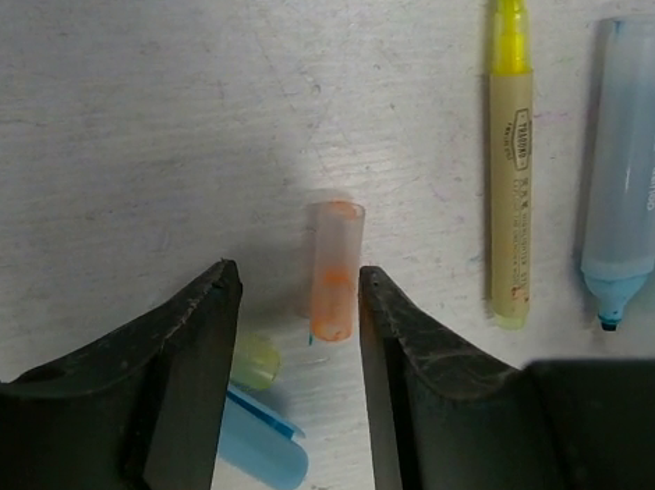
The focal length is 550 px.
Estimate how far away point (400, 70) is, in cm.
14.3
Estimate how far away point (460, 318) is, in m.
0.178
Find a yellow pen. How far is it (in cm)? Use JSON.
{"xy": [510, 71], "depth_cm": 14.2}
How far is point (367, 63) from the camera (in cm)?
14.0
